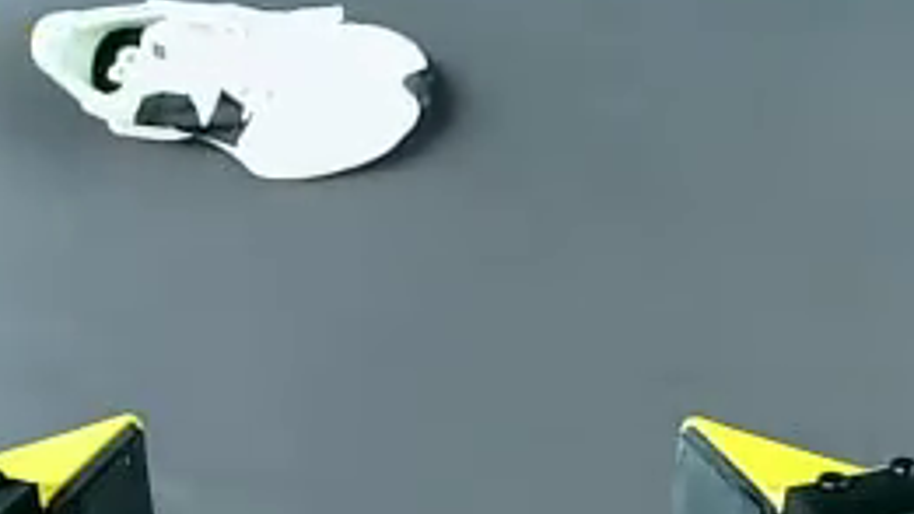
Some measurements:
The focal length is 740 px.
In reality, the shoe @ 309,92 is 9.9 centimetres wide.
